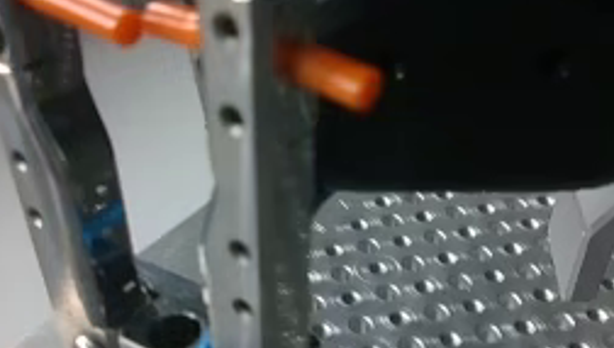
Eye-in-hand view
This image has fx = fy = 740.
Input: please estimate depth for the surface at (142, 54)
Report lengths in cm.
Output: Looks like 208.3 cm.
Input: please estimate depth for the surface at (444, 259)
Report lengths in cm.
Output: Looks like 28.8 cm.
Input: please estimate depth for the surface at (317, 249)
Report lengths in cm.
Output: Looks like 29.1 cm.
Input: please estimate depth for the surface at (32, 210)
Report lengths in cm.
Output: Looks like 7.9 cm.
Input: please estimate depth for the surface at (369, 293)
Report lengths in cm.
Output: Looks like 27.0 cm.
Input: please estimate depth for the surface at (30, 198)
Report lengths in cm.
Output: Looks like 7.6 cm.
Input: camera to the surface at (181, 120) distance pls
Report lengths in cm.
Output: It's about 180.0 cm away.
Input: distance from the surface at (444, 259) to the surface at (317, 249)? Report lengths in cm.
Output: approx 5.0 cm
